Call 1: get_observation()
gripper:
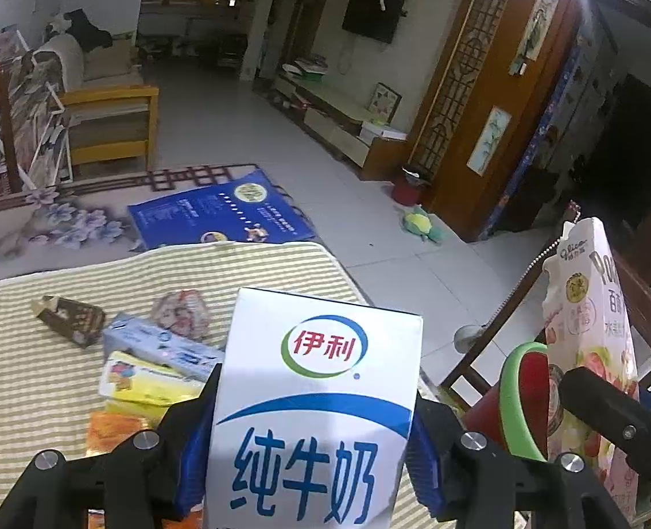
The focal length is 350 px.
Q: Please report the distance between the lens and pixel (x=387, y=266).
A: 188 cm.
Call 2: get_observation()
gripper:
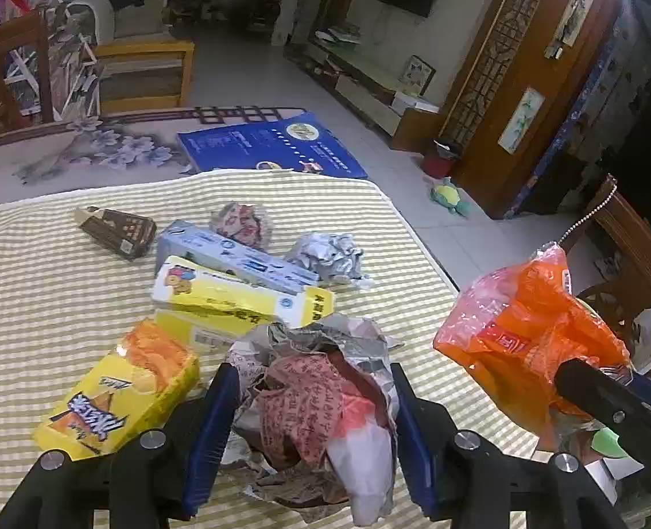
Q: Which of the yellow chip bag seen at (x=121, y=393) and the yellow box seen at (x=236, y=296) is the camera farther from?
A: The yellow box.
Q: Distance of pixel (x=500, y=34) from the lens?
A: 183 cm.
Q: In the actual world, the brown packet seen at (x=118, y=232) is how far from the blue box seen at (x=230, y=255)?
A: 13 cm.
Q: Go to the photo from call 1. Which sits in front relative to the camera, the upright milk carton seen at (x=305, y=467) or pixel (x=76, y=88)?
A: The upright milk carton seen at (x=305, y=467).
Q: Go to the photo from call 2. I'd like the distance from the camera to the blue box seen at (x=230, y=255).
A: 29 cm.
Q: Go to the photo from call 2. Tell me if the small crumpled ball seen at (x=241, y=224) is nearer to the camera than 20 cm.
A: No.
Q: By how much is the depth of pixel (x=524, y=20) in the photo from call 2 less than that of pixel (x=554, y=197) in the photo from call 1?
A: 132 cm.
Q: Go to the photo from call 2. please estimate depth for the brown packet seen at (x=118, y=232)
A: 30 cm.
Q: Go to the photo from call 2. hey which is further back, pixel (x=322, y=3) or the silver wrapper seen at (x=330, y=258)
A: Pixel (x=322, y=3).
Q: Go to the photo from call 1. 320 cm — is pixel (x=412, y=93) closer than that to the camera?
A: Yes.
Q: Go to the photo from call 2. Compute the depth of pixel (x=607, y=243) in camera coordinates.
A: 279 cm.
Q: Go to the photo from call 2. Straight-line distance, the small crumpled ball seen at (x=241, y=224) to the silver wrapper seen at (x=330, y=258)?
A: 9 cm.
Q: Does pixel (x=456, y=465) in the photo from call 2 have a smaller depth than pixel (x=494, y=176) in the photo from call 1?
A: Yes.
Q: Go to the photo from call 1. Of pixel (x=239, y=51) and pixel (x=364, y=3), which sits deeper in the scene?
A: Pixel (x=239, y=51).
